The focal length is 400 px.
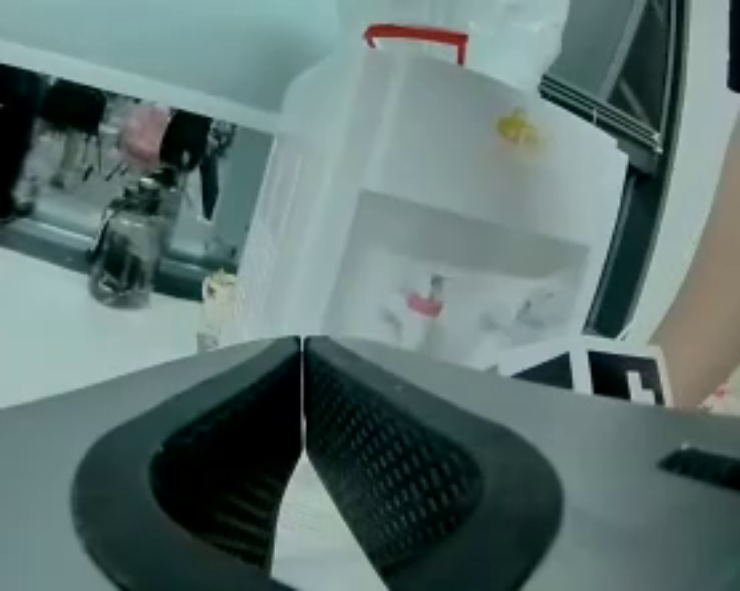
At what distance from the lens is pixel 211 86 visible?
2.662 feet

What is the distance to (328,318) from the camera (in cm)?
34.6

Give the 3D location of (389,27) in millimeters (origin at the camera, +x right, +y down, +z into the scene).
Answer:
(29, -268, 350)

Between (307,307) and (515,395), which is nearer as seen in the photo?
(515,395)

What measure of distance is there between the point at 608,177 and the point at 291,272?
12.97 inches

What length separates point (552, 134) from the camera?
33.2 centimetres

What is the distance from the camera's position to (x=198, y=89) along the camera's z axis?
0.802 metres

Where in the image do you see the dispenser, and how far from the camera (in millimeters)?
(432, 243), 348 millimeters

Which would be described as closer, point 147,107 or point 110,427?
point 110,427

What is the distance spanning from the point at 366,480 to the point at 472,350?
0.337 meters

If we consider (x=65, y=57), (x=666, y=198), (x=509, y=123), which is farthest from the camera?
(x=666, y=198)

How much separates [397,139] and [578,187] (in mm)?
201

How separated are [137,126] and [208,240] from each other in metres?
0.371

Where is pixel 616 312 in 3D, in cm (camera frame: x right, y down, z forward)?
(91.6, 11.1, 149.2)

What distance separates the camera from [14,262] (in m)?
0.687

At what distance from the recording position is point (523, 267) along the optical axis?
0.396 meters

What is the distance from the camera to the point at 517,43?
34.1 centimetres

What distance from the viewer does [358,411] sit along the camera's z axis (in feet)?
0.331
